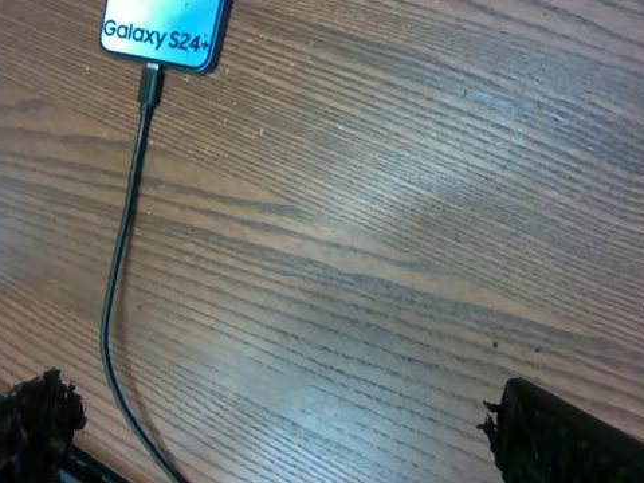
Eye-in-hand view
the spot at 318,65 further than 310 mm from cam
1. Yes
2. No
2. No
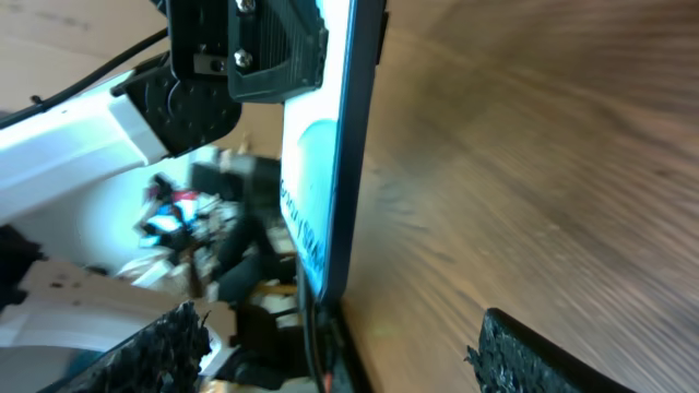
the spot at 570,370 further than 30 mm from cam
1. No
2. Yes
2. Yes
